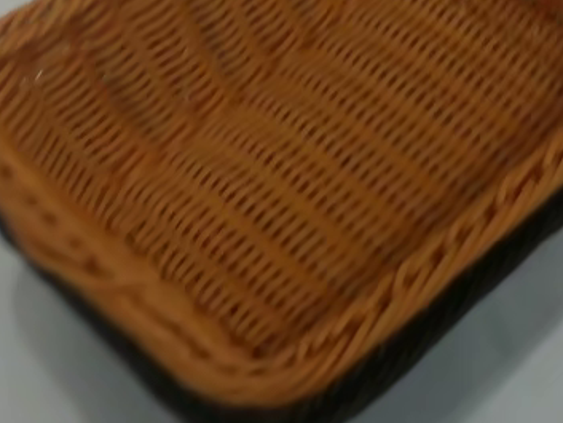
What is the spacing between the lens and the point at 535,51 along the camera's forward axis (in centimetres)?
55.5

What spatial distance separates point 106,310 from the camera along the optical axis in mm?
376

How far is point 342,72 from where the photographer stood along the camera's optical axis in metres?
0.56

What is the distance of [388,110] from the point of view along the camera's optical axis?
1.771 feet

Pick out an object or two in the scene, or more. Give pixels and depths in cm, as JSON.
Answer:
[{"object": "nested brown basket", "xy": [335, 157], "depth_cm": 52.5}]

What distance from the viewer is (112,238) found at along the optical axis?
1.632 feet

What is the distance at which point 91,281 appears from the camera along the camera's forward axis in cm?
37.6

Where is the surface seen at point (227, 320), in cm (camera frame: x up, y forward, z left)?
(-5.3, 47.4, 2.6)

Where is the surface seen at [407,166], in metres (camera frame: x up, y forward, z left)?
(0.024, 0.518, -0.067)

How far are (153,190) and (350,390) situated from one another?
18.3 cm

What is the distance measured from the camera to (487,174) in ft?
1.68

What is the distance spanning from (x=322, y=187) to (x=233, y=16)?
0.11 metres

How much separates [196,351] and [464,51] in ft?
0.93

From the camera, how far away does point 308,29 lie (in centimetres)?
57.0

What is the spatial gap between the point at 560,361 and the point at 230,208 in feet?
0.60
